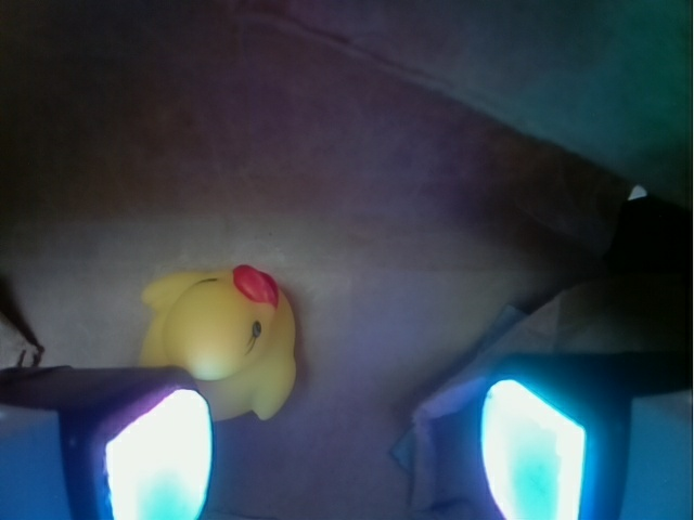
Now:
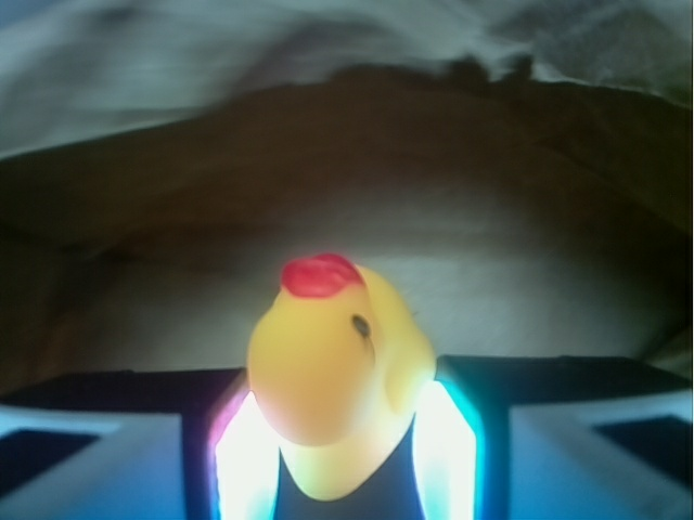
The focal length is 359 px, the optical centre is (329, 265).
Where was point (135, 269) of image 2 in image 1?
out of view
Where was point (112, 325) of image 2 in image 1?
out of view
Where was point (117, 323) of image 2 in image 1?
out of view
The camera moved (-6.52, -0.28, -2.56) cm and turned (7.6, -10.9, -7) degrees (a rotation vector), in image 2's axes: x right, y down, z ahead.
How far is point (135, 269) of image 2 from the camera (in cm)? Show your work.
Same point in image 1: out of view, so can't triangulate
Depth ≈ 13.5 cm
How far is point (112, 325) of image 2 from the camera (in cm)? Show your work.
Same point in image 1: out of view, so can't triangulate
Depth ≈ 13.2 cm
